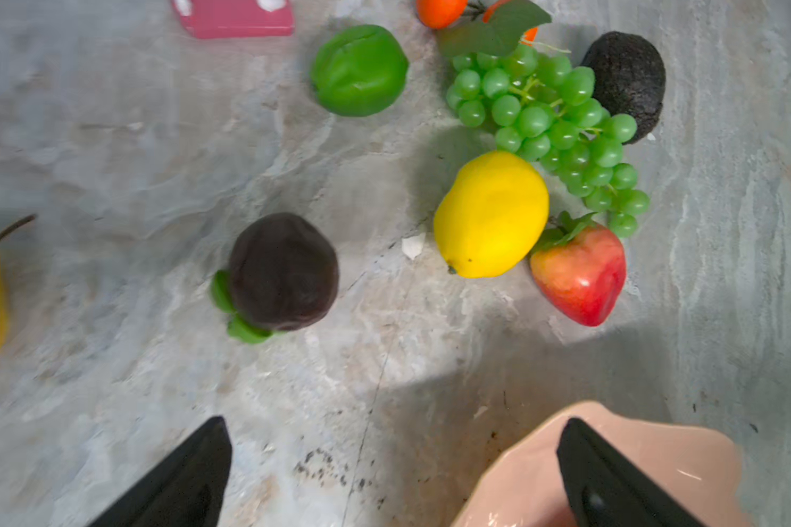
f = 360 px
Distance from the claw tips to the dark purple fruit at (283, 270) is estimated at 3.9 inches.
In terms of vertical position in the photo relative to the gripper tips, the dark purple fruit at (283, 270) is further up.
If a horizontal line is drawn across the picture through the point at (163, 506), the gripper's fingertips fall above it.
